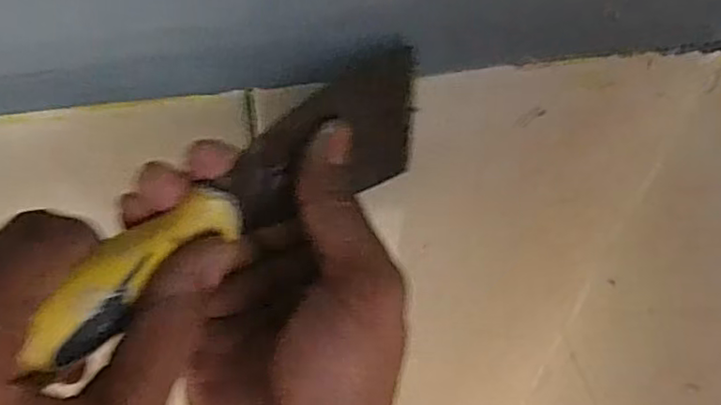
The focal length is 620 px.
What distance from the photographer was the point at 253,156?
0.218m

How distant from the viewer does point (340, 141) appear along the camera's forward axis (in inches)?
9.07

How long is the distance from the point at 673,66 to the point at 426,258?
147 millimetres

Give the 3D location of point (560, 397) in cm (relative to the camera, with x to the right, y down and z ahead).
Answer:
(14.4, 14.1, 46.8)

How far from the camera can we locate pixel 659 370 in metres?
0.339

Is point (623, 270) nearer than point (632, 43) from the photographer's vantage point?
No

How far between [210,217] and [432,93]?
4.15 inches

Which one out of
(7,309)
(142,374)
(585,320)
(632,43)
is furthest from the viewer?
(585,320)

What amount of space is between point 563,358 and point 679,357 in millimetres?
138

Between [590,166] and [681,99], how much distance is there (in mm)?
48

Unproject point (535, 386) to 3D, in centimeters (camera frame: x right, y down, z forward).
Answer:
(13.9, 14.7, 51.4)

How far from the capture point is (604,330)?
1.278 feet

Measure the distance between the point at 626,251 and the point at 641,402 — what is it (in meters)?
0.084

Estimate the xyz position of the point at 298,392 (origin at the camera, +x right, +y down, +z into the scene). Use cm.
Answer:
(-2.1, 6.3, 20.8)

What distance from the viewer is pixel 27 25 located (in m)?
0.226

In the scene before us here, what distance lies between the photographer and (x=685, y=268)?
0.305 metres

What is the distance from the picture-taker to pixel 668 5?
0.248 m

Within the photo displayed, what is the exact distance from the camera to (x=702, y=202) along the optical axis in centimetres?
28.6

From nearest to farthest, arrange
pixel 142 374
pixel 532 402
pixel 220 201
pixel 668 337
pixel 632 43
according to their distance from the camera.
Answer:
pixel 142 374
pixel 220 201
pixel 632 43
pixel 668 337
pixel 532 402

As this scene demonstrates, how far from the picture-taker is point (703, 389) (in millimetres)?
305

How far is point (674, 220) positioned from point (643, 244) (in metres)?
0.030

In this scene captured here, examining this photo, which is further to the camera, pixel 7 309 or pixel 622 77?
pixel 622 77
